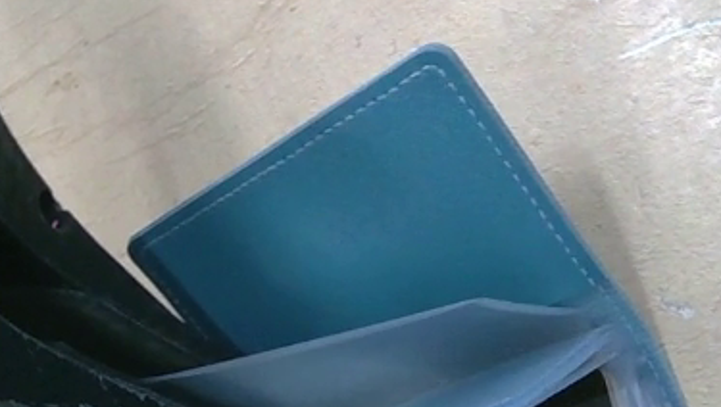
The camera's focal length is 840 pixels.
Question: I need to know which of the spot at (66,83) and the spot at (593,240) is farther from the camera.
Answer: spot at (66,83)

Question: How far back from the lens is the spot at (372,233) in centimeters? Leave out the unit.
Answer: 17.9

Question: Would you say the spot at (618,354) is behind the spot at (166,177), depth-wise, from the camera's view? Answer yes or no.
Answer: no

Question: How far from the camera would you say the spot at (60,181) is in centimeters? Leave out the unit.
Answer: 30.1

